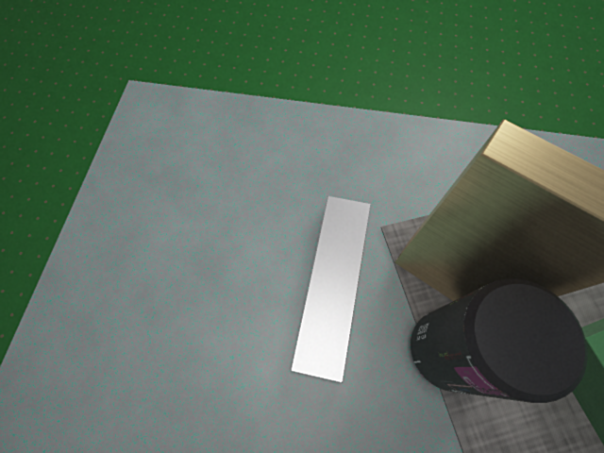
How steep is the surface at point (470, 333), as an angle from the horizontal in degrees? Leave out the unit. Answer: 44
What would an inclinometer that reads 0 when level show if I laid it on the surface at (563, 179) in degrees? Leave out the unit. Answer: 0
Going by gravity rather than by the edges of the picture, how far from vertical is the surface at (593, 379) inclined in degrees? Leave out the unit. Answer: 0
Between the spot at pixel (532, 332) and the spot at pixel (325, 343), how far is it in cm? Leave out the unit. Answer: 14.8
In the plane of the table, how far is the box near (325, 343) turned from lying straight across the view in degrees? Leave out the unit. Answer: 78
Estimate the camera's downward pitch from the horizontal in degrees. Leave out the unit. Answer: 68
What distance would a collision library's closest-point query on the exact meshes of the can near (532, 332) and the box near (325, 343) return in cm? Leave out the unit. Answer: 5.3
